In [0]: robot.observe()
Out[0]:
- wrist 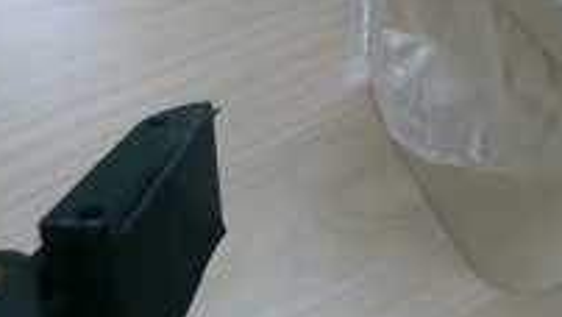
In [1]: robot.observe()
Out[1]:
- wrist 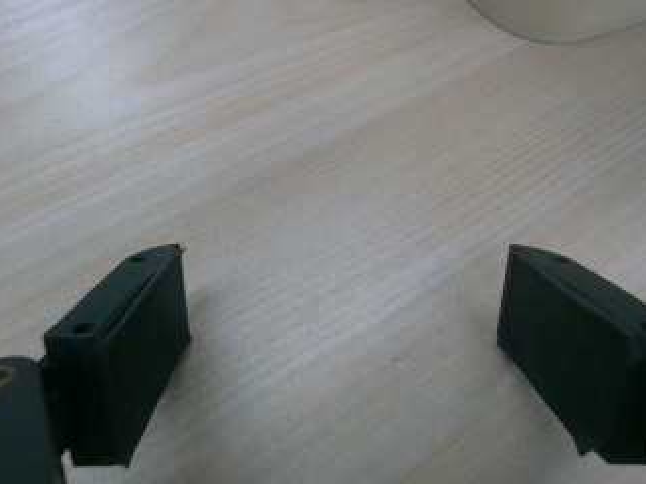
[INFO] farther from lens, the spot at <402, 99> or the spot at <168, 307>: the spot at <402, 99>
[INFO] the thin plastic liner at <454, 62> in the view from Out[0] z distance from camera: 7.7 inches
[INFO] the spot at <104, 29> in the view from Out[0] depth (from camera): 13.0 inches
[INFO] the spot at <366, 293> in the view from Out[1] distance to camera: 4.3 inches
